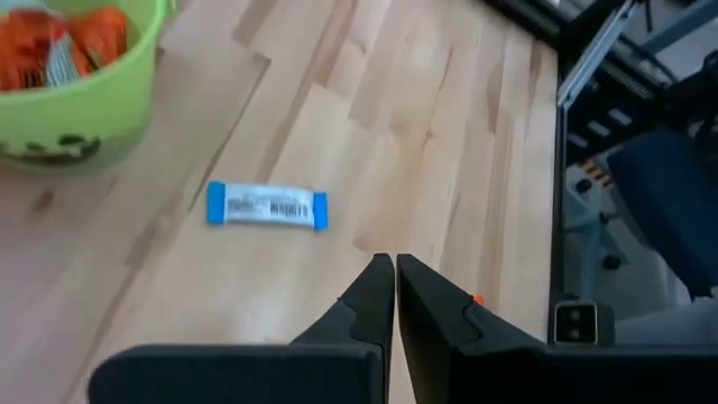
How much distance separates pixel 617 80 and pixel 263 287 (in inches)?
24.43

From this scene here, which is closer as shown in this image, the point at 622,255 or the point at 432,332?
the point at 432,332

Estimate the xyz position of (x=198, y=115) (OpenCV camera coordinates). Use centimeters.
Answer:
(-13.7, -7.6, 30.2)

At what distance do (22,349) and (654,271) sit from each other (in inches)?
88.27

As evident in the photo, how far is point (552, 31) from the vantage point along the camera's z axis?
1.814 feet

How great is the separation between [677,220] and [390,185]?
47.73 inches

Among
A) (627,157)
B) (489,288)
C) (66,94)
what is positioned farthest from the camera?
(627,157)

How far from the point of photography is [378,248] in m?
0.329

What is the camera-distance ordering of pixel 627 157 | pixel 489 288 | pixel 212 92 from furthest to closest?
1. pixel 627 157
2. pixel 489 288
3. pixel 212 92

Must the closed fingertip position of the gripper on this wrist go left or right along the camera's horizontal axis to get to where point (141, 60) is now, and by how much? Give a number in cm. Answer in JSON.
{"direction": "left", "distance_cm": 12.5}

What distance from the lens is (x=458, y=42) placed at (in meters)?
0.476

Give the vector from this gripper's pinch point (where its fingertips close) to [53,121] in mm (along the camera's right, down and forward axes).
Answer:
(-162, -60, 68)

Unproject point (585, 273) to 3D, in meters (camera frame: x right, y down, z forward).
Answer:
(0.933, 0.283, 1.510)

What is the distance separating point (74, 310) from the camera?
229mm

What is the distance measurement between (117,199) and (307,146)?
6.10 inches

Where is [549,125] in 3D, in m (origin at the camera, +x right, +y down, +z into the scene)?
(0.256, -0.110, 0.495)

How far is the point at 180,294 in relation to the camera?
255 millimetres

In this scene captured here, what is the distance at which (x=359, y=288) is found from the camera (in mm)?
81

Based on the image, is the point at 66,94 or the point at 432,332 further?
the point at 66,94

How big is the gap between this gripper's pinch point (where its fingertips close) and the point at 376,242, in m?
0.221

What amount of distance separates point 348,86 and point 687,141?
1521mm

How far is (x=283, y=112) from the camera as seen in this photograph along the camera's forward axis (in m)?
0.335

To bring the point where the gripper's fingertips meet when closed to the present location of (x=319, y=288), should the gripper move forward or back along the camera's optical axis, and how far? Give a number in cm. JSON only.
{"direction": "forward", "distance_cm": 18.6}

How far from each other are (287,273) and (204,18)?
0.810 feet

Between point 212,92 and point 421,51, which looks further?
point 421,51

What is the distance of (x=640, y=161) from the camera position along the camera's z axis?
1.138m

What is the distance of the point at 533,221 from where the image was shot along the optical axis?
0.418 metres
